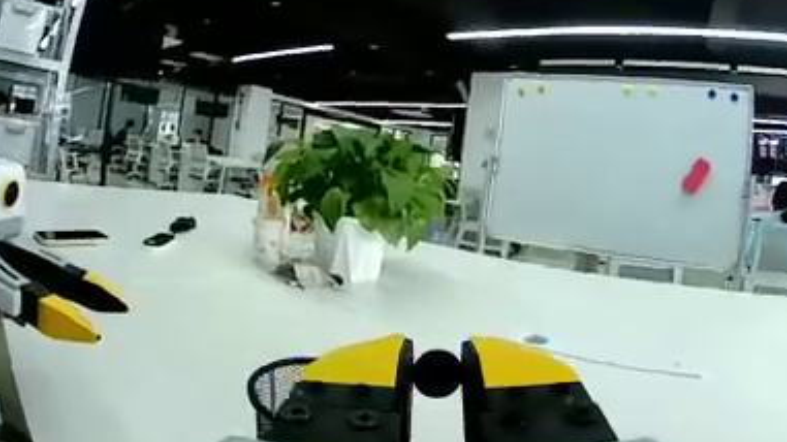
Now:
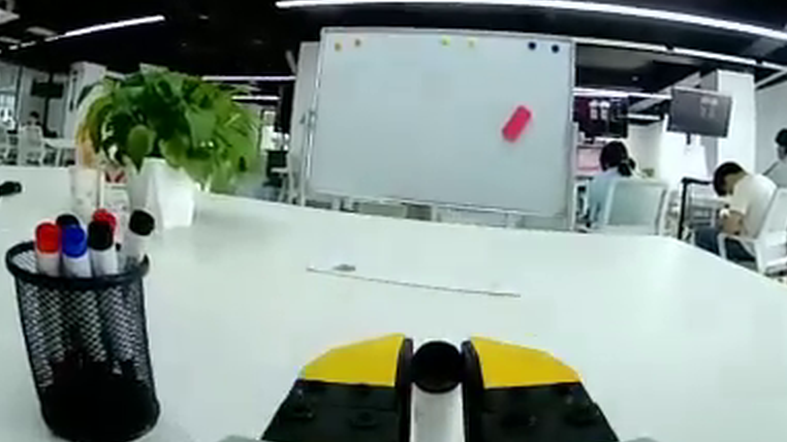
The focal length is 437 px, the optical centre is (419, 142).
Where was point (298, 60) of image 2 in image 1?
[470, 90]
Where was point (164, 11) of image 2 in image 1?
[332, 41]
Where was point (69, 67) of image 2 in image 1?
[235, 89]
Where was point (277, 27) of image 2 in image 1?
[448, 59]
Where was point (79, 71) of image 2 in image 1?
[246, 93]
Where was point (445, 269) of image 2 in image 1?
[628, 342]
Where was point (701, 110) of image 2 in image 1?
out of view
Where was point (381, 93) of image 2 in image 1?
[563, 142]
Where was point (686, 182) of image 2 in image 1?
out of view
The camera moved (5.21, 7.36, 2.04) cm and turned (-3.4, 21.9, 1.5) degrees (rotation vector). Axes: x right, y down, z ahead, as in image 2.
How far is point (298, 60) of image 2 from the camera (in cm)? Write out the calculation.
Same point in image 1: (470, 90)
Lens distortion: small
Corrected for the turn = (470, 90) rotated by (3.4, -21.9, -1.5) degrees = (298, 62)
Disparity in y = 62 - 60 = 2 px, too small to triangulate
Estimated depth ≈ 519.5 cm
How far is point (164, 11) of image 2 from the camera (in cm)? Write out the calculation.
Same point in image 1: (332, 41)
Lens distortion: too large to triangulate
Estimated depth ≈ 441.2 cm
